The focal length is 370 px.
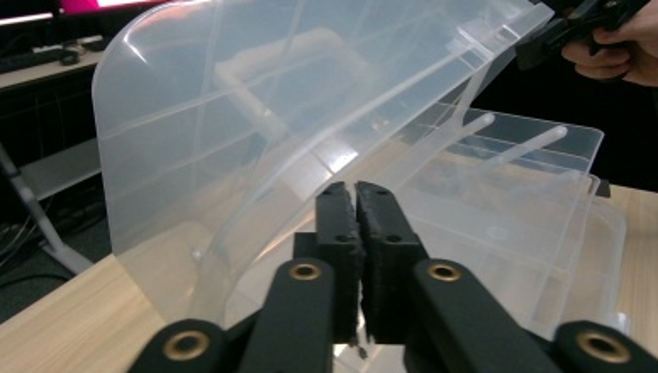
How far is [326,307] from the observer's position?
6.3cm

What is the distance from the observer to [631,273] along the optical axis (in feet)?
1.265

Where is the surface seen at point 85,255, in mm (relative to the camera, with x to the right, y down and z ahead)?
(-1054, 298, 1545)

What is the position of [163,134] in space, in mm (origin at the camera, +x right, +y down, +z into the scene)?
(-67, -21, 146)

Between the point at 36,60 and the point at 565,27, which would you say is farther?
the point at 36,60

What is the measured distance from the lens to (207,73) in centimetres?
13.6

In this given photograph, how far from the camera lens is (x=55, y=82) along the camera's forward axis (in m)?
0.947

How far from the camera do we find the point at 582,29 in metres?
0.277

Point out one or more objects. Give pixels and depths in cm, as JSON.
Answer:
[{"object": "lid", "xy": [256, 114], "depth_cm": 12.9}]

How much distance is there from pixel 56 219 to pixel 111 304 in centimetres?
178.8

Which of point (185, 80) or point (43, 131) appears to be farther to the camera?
point (43, 131)

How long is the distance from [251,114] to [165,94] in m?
0.039

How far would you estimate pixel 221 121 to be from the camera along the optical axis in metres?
0.132

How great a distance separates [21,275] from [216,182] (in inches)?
72.74

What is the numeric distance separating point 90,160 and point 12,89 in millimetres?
783

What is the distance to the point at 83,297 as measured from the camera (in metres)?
0.412

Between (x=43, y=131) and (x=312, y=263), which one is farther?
(x=43, y=131)

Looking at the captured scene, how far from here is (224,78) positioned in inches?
5.34
